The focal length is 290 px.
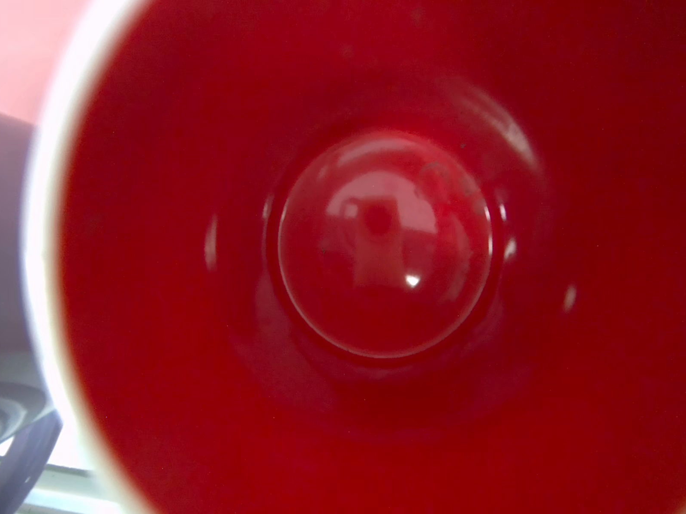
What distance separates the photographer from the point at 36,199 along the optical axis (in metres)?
0.05

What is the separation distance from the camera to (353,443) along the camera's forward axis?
0.08 metres

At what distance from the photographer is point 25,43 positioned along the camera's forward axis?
11.5 cm

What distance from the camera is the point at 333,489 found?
0.06 meters

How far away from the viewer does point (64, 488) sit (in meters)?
0.15

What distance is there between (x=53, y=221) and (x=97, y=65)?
0.02 meters

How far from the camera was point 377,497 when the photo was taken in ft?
0.20

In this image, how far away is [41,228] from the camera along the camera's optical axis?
4.7 cm

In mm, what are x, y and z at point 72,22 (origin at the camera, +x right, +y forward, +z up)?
(-95, 111, 78)

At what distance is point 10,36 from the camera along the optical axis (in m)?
0.12

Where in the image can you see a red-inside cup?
[398,244]

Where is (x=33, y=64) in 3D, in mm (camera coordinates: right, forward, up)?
(-113, 115, 66)
